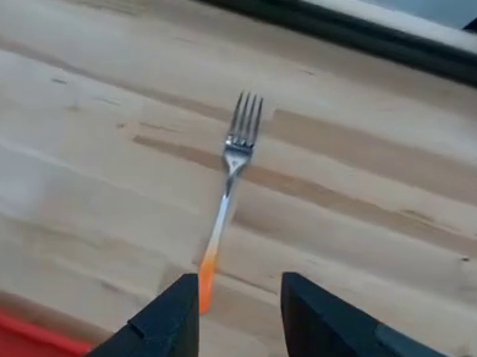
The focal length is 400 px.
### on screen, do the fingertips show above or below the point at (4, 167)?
Below

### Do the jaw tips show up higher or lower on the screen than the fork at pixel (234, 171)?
Lower

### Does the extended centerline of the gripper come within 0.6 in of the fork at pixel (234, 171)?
No

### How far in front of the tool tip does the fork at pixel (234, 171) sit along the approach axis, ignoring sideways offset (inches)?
10

